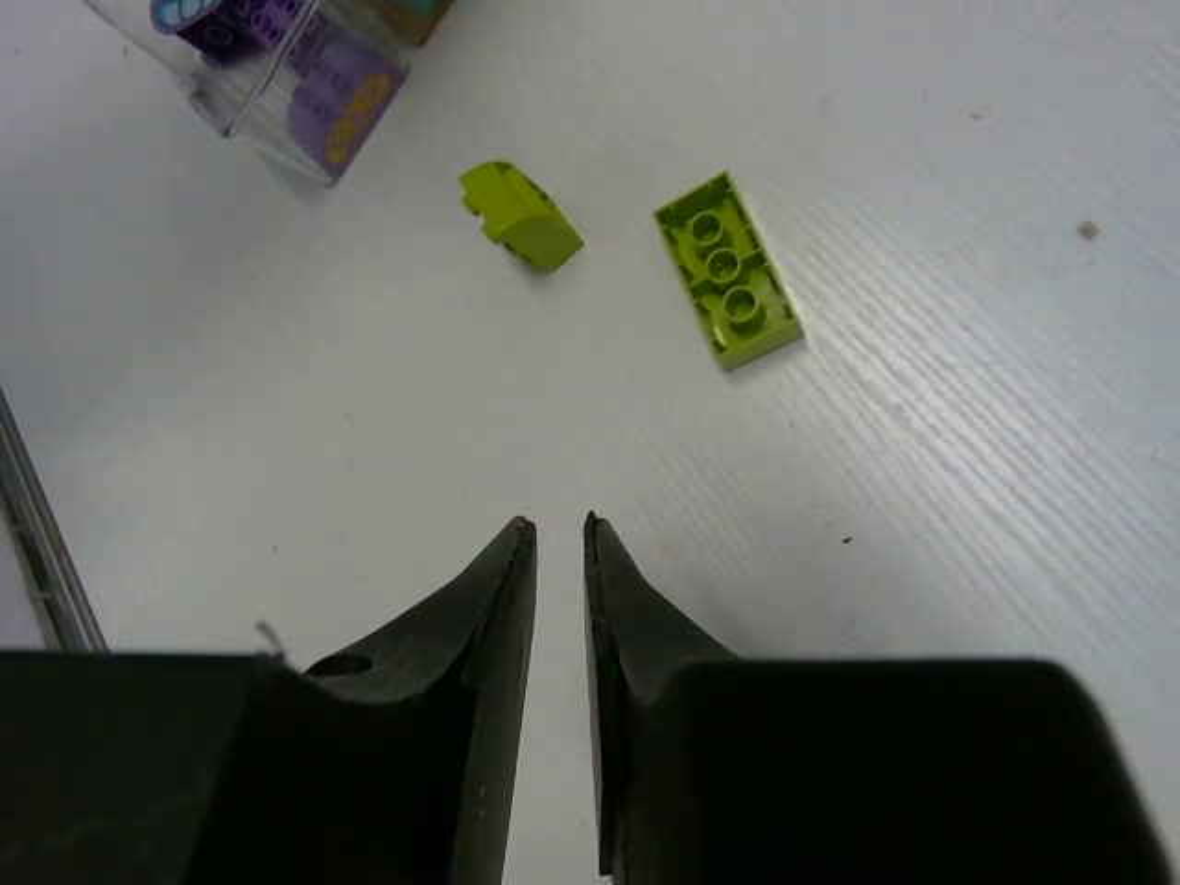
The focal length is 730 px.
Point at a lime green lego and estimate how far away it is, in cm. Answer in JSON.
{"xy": [747, 318], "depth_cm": 25.6}
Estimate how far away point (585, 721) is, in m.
0.290
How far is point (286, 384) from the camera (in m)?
0.368
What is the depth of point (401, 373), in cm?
34.0
